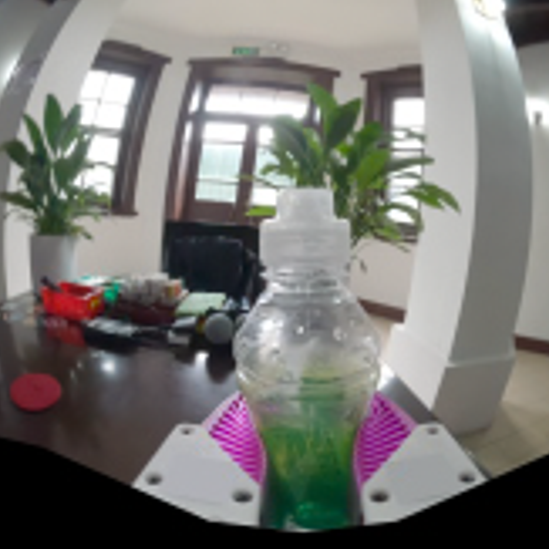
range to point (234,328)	49 centimeters
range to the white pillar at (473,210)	92 centimeters
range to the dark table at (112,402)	29 centimeters
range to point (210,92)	325 centimeters
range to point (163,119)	303 centimeters
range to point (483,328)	101 centimeters
